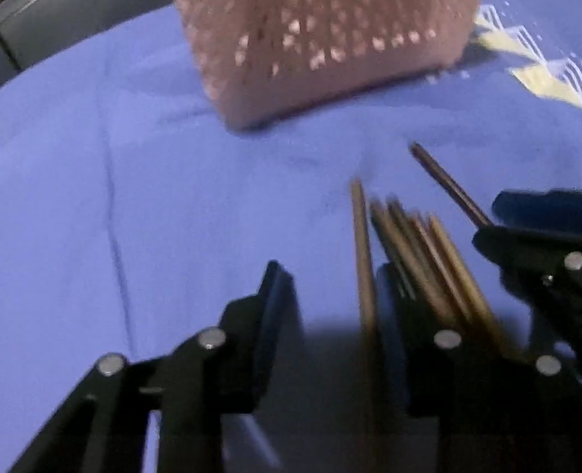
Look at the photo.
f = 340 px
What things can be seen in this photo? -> A blue cloth, a pinkish basket-like container, several thin brown sticks and black gripper parts are in view.
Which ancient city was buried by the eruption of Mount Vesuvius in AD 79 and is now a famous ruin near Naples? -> Pompeii
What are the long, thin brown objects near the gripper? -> They are thin sticks that look like chopsticks.
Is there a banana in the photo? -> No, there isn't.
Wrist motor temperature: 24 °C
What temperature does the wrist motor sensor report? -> The wrist motor temperature is 24 °C.
What's the extra depth of the spot at (139, 67) beyond the chopsticks at (434, 266)? -> 0.079 m
